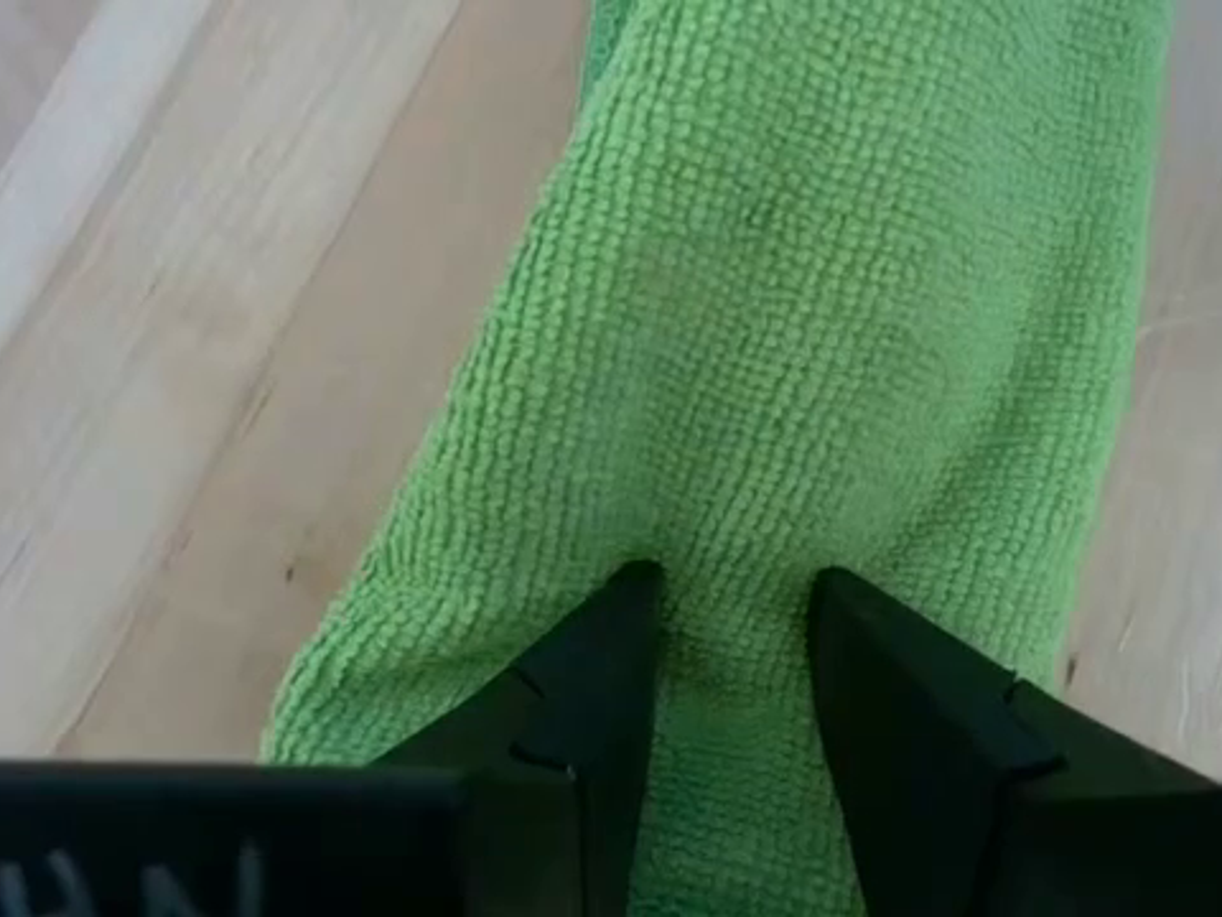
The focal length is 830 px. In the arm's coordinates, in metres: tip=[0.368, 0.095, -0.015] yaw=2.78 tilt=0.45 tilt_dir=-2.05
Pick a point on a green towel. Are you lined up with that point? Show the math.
Green towel: pixel (790, 383)
Where the gripper would land: (729, 609)
Error right in the picture ≈ 0.006 m
Error up in the picture ≈ 0.028 m
Picture right, in the arm's axes = (cos(yaw), sin(yaw)) = (cos(2.78), sin(2.78)) = (-0.935, 0.354)
Picture up, in the arm's axes = (-sin(yaw), cos(yaw)) = (-0.354, -0.935)
Move = error right * picture right + error up * picture up = 0.006 * (-0.935, 0.354) + 0.028 * (-0.354, -0.935) = (-0.016, -0.024) m
Target = tip + move = (0.368, 0.095) + (-0.016, -0.024) = (0.352, 0.071) m
Distance to move = sqrt((-0.016)^2 + (-0.024)^2) = 0.029 m
Lined up (within 0.02 m)? 0.029 >= 0.02, so no
